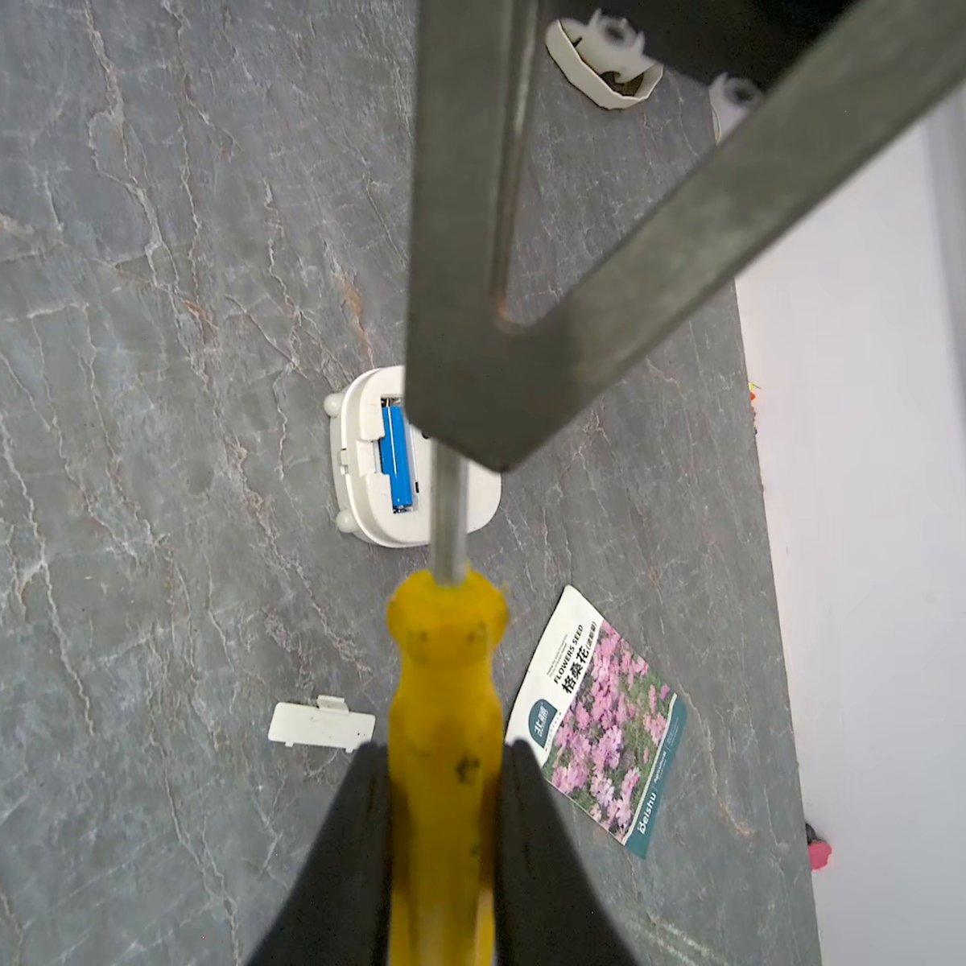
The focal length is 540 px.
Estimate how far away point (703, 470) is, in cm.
51.1
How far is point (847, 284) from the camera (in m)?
0.519
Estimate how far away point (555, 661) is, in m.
0.374
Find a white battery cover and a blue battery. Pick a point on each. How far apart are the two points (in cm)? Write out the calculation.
White battery cover: pixel (319, 726), depth: about 28.0 cm
Blue battery: pixel (398, 459), depth: about 27.9 cm
Gap in the image plane: about 13.6 cm
Depth gap = 28.0 - 27.9 = 0.1 cm
Distance = sqrt(gap in the image plane^2 + depth gap^2) = sqrt(13.6^2 + 0.1^2) = 13.6 cm
